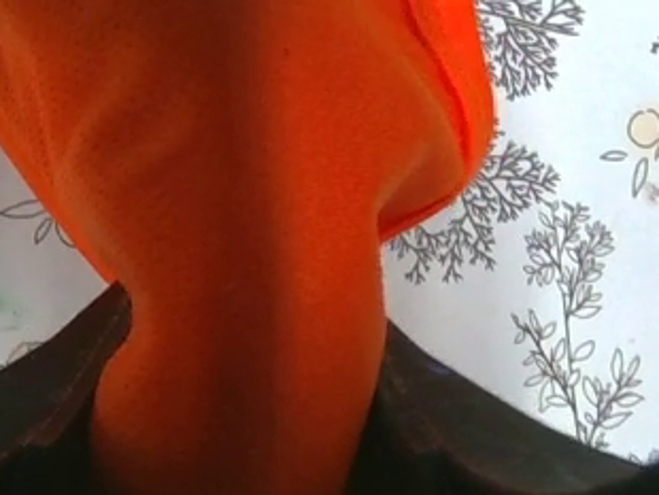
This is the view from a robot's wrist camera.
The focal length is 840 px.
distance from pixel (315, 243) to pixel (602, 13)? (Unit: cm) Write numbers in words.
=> Eleven centimetres.
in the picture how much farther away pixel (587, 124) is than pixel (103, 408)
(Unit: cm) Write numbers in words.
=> Eight centimetres.
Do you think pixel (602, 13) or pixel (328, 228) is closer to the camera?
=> Pixel (328, 228).
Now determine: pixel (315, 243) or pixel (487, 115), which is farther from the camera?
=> Pixel (487, 115).
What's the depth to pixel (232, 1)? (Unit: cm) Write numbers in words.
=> Eight centimetres.
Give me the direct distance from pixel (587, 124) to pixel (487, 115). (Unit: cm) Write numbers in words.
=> Two centimetres.
